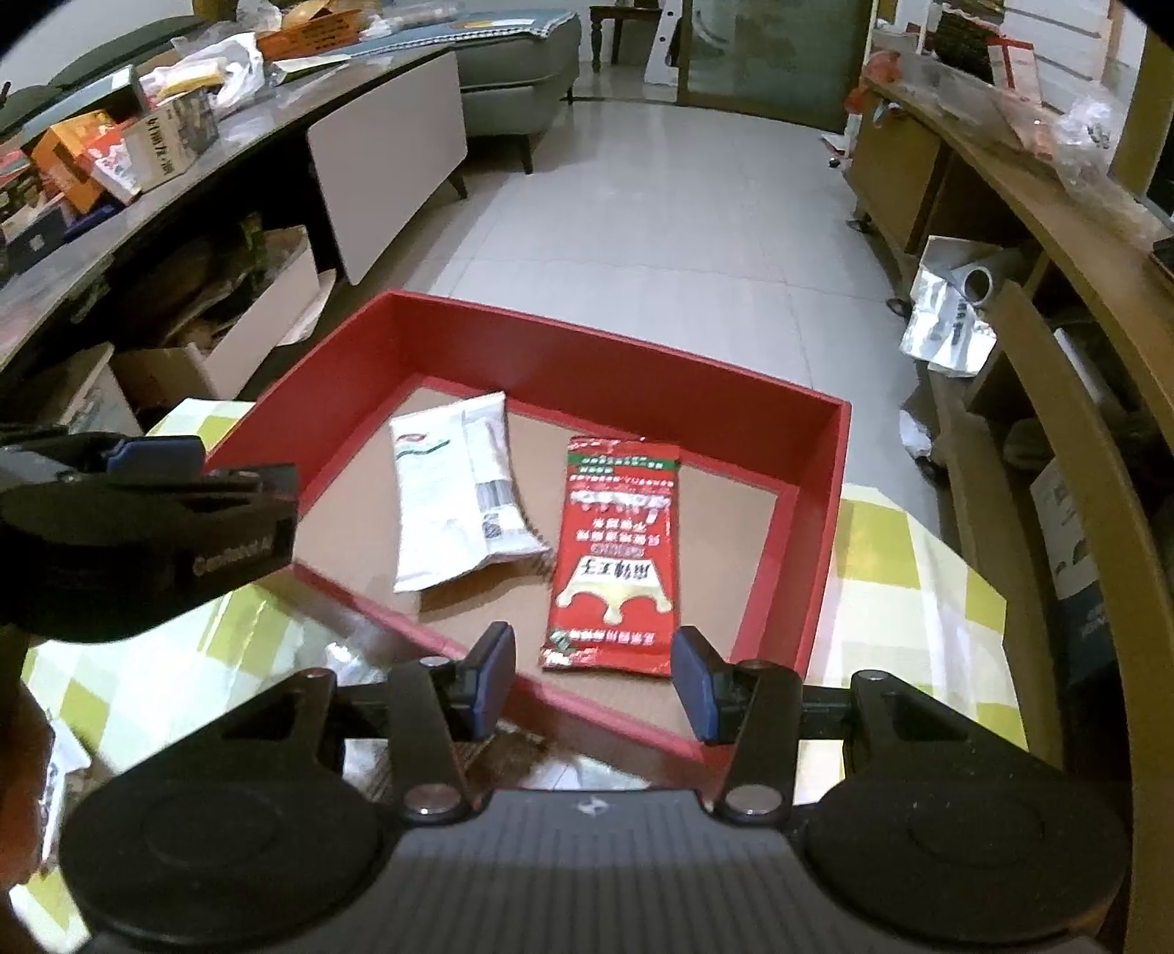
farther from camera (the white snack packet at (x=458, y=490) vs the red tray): The white snack packet
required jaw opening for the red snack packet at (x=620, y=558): 5.8 centimeters
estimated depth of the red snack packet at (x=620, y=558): 25.8 centimeters
